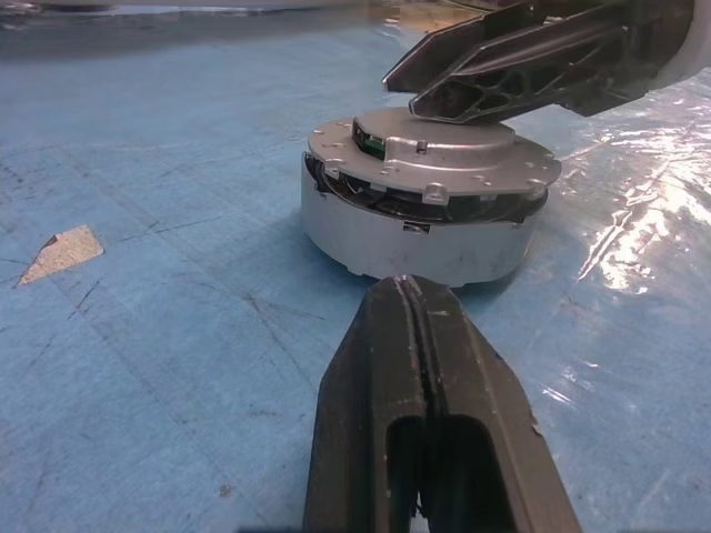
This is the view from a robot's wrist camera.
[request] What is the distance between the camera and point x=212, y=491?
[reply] ~9.6 centimeters
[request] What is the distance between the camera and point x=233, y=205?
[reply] ~19.9 centimeters
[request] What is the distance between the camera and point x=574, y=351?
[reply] ~14.0 centimeters
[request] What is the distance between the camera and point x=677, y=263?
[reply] ~18.8 centimeters
